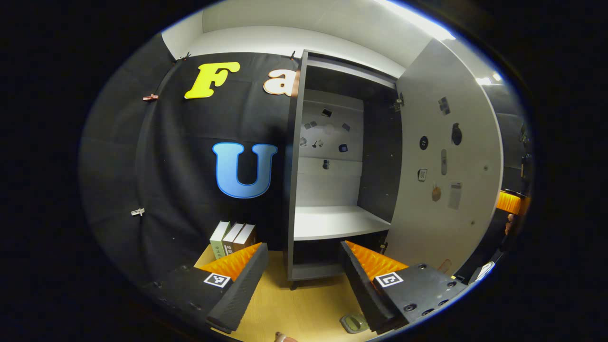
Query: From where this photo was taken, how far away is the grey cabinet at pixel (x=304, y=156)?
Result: approx. 67.0 centimeters
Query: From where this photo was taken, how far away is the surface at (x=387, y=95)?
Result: approx. 48.3 centimeters
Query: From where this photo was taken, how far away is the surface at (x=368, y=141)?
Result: approx. 65.8 centimeters
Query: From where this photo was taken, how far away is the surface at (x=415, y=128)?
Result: approx. 36.0 centimeters
